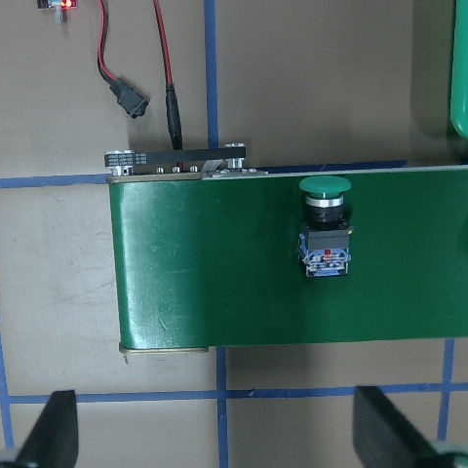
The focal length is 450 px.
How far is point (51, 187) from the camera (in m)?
0.455
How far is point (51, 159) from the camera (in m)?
0.450
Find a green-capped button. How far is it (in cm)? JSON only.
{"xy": [320, 185], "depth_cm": 35.9}
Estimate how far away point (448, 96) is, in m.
0.428
